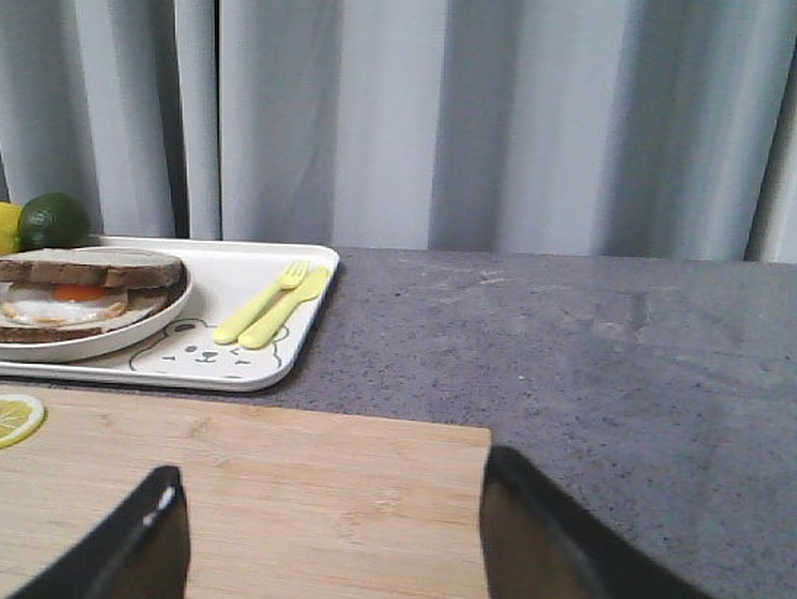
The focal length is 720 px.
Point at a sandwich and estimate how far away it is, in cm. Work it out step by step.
Location: (64, 294)
Edge pixels: (2, 296), (183, 292)
Span in pixels = sqrt((183 - 2)^2 + (296 - 292)^2) = 181 px
Actual span ≈ 14.4 cm
Depth = focal length * actual span / span in pixels = 720 * 14.4 / 181 = 57.3 cm
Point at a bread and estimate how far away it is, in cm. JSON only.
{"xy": [127, 268], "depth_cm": 56.7}
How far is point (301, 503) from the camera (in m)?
0.372
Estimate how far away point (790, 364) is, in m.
0.517
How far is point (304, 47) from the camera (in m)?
0.721
